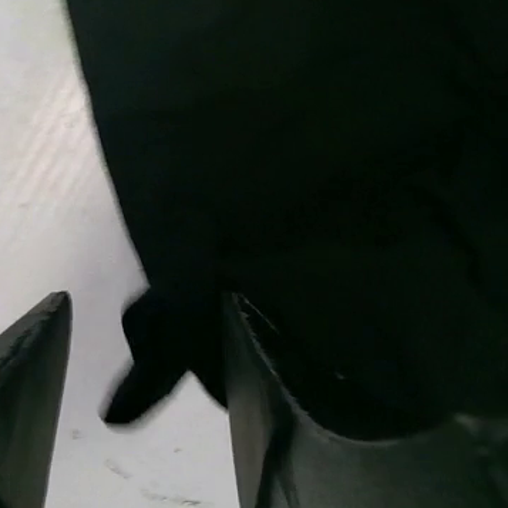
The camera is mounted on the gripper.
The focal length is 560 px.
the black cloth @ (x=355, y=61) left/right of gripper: Right
